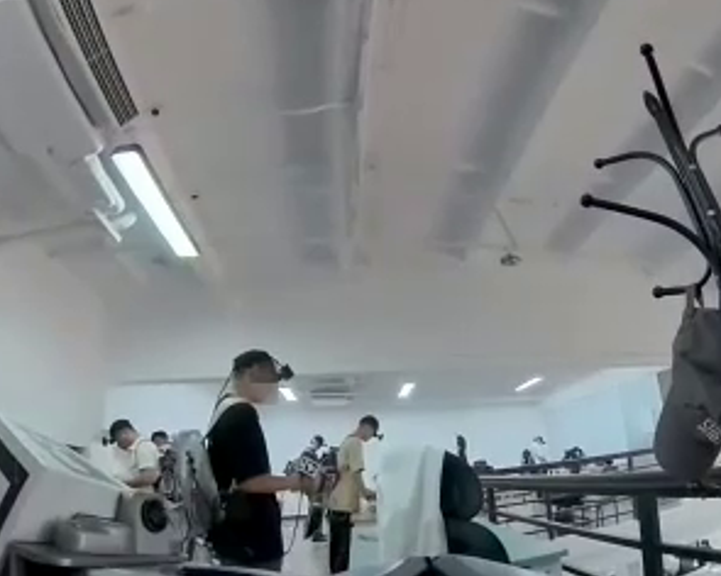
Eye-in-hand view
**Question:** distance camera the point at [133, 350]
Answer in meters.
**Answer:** about 3.87 m

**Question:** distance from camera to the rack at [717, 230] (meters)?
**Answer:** about 0.41 m

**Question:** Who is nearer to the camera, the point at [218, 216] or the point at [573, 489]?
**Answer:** the point at [573, 489]

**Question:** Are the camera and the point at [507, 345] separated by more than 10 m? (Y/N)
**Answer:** N

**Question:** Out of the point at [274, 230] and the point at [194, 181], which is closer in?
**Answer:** the point at [194, 181]

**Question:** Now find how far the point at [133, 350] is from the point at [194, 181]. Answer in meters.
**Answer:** about 2.03 m

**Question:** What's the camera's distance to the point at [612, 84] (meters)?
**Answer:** about 2.31 m

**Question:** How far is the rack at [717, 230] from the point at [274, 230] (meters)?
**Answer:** about 3.57 m

